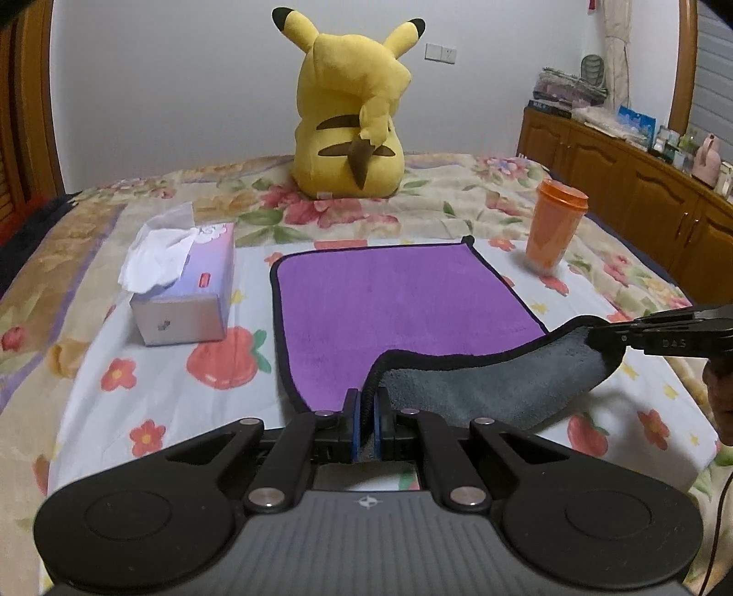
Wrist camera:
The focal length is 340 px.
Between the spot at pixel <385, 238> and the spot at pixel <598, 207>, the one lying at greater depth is the spot at pixel <598, 207>.
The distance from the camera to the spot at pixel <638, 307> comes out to 46.3 centimetres.
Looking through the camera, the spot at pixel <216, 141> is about 133.7 centimetres away.
